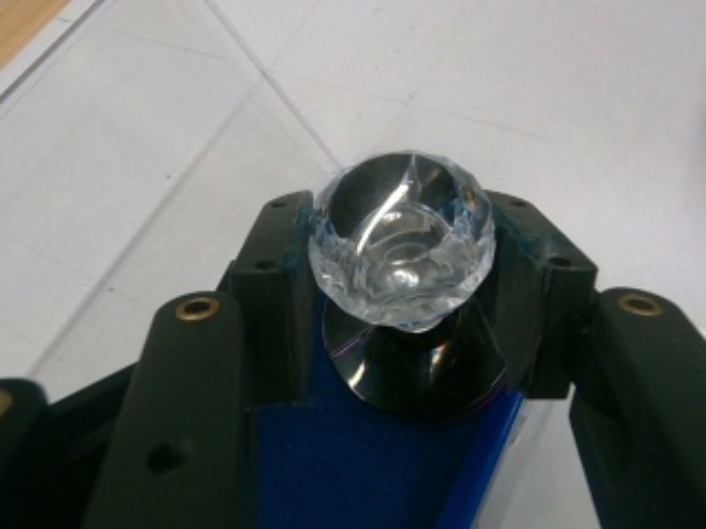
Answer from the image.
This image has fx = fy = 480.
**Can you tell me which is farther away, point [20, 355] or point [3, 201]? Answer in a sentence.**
Point [3, 201] lies farther out.

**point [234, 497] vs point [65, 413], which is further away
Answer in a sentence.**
I think point [65, 413].

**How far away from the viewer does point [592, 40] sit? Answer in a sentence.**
I'd say 0.193 metres.

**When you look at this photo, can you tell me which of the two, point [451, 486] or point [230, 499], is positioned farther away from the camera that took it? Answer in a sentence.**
The farther one is point [451, 486].

